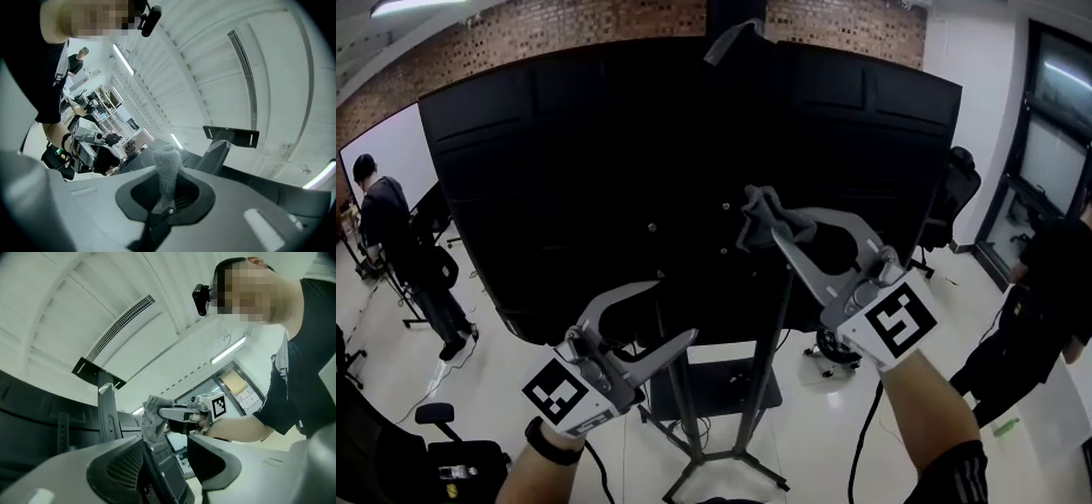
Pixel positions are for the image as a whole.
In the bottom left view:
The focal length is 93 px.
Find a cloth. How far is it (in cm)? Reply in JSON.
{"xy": [151, 420], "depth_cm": 21.4}
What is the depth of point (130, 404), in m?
2.998
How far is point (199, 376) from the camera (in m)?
2.955
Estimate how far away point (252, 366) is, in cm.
232.8
